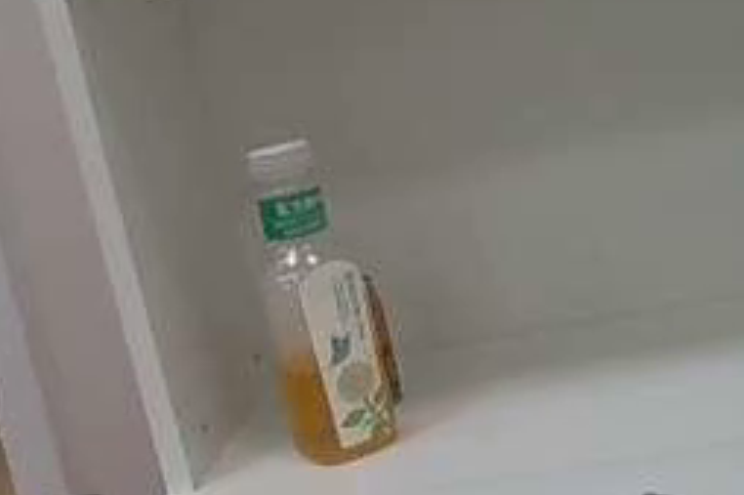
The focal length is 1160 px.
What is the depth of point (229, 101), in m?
0.90
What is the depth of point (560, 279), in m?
0.89
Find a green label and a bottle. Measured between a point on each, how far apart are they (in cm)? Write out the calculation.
Green label: pixel (288, 215), depth ≈ 69.7 cm
Bottle: pixel (320, 303), depth ≈ 69.5 cm
Gap across the image ≈ 5.6 cm
Depth gap = 69.7 − 69.5 = 0.2 cm
Straight-line distance = √(gap across the image² + depth gap²) = √(5.6² + 0.2²) = 5.6 cm
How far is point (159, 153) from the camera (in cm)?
77.8
